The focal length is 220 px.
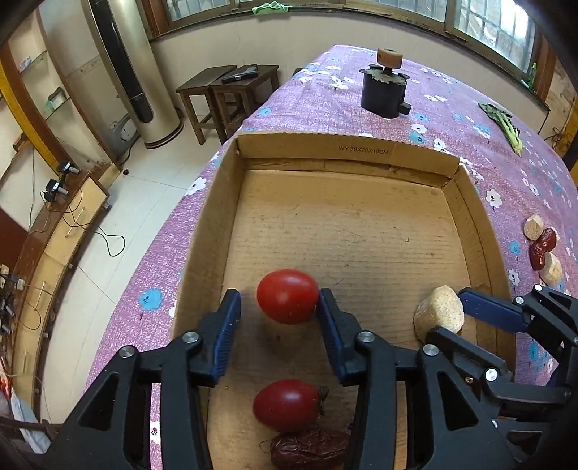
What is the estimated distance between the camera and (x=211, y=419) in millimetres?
95

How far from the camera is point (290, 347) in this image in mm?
117

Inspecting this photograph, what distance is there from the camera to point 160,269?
0.502ft

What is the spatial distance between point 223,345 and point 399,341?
0.105m

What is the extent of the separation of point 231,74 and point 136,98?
757 mm

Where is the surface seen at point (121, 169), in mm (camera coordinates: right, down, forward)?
(-1299, -564, 1451)

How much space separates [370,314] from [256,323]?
0.070m

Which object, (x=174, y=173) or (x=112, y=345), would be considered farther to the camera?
(x=174, y=173)

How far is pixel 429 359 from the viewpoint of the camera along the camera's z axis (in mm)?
59

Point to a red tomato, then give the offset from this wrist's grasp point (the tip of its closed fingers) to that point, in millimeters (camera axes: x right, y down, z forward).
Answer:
(287, 295), offset (5, -6, -24)

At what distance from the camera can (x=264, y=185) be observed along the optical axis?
176mm

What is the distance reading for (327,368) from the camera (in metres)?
0.109

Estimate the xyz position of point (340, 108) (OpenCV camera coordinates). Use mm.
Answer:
(79, -163, 241)

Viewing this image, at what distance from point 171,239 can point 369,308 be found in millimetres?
154

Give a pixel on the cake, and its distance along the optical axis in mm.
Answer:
[439, 313], 98 mm

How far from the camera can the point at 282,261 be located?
0.144m

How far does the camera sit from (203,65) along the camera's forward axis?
1187 millimetres

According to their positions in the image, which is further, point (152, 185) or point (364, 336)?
point (152, 185)

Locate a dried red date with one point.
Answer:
(310, 447)

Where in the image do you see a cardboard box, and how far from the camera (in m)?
(346, 148), 0.157 m

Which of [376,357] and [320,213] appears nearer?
[376,357]

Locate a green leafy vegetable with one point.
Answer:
(503,123)
